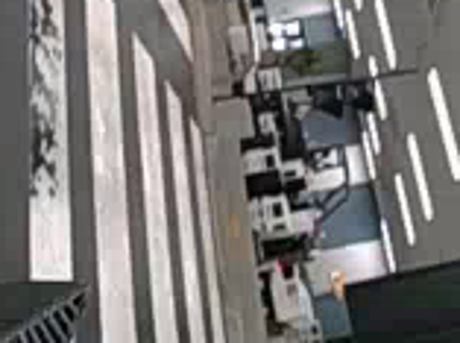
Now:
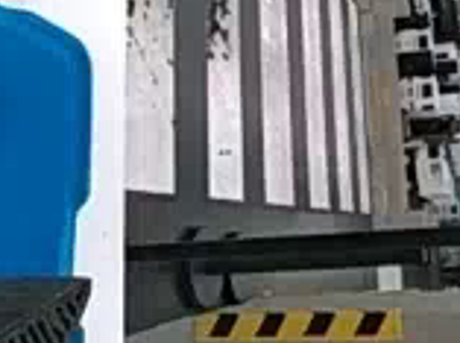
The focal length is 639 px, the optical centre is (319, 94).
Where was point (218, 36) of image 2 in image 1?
[43, 171]
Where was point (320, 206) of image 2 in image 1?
out of view
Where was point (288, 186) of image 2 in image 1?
[129, 330]
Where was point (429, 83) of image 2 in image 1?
[279, 202]
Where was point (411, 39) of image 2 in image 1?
[258, 159]
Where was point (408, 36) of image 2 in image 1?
[255, 156]
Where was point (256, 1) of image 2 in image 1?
[87, 131]
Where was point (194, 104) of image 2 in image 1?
[13, 249]
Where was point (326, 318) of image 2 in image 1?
out of view
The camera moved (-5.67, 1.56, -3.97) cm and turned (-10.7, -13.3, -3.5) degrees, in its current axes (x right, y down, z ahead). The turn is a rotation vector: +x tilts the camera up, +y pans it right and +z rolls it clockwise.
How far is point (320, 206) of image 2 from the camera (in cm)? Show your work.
Same point in image 1: out of view, so can't triangulate
Estimated depth ≈ 450.7 cm
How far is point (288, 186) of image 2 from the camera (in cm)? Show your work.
Same point in image 1: (129, 330)
Lens distortion: small
Without the rotation = (129, 330) rotated by (10.7, 13.3, 3.5) degrees = (279, 188)
Shift in x = 279 - 288 = -9 px, too small to triangulate
Estimated depth ≈ 380.6 cm
